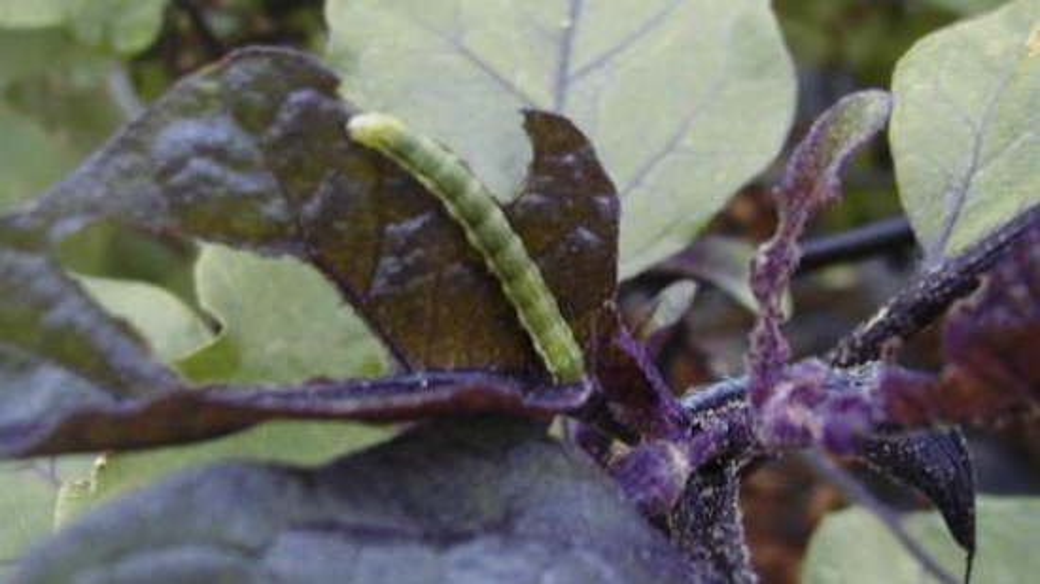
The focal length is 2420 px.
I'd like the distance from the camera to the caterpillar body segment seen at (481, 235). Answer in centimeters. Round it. 20 cm
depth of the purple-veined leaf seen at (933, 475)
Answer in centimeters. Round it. 21 cm
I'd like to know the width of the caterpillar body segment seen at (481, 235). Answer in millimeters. 4 mm
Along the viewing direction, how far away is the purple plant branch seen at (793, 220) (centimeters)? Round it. 20 cm
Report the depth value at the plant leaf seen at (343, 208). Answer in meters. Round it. 0.20 m
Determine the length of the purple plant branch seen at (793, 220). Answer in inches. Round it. 1 in
